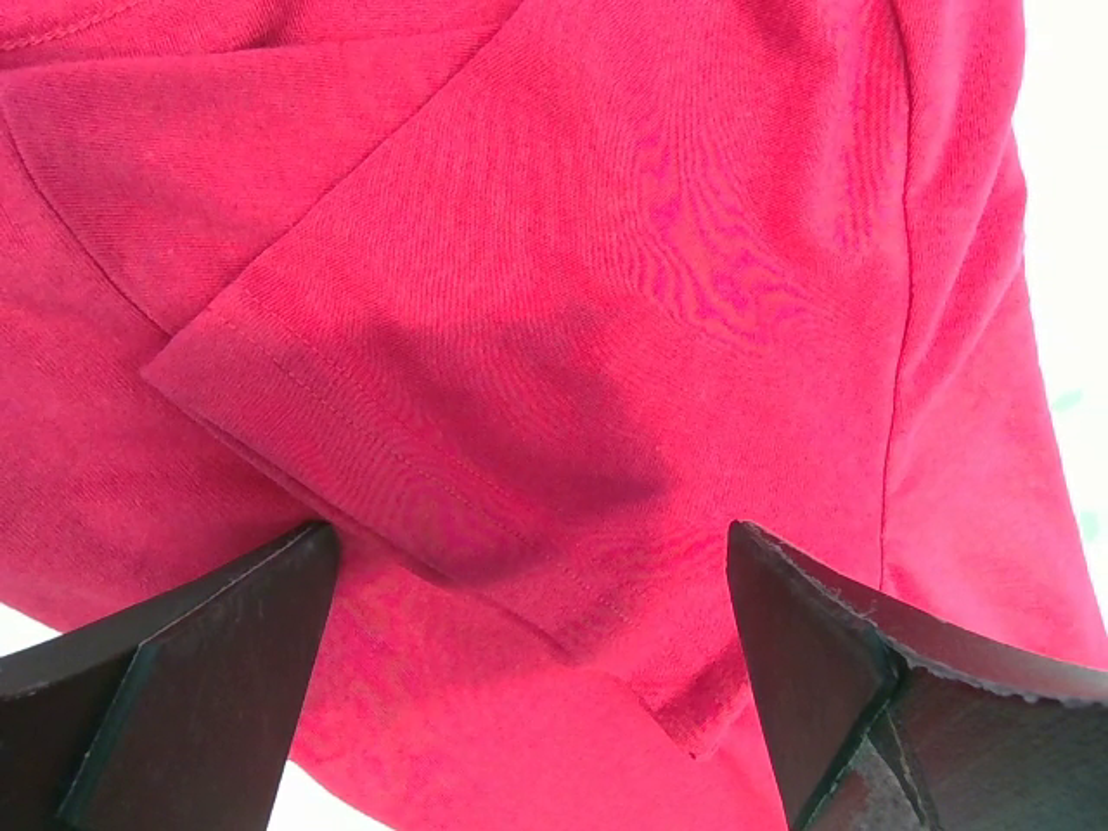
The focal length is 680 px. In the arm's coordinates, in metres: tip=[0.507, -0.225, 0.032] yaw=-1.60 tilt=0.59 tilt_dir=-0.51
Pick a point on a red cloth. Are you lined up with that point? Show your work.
Red cloth: pixel (537, 293)
Where the gripper would land: (525, 528)
Offset right in the image ≈ 0.004 m
Offset up in the image ≈ 0.051 m
Image right, in the arm's axes = (cos(yaw), sin(yaw)) = (cos(-1.60), sin(-1.60)) = (-0.029, -1.000)
Image up, in the arm's axes = (-sin(yaw), cos(yaw)) = (1.000, -0.029)
Move = offset right × image right + offset up × image up = 0.004 × (-0.029, -1.000) + 0.051 × (1.000, -0.029) = (0.051, -0.005) m
New position = tip + move = (0.507, -0.225) + (0.051, -0.005) = (0.558, -0.230) m
Length of the move = √(0.051² + (-0.005)²) = 0.051 m
Lined up (within 0.02 m)? 0.051 ≥ 0.02, so no
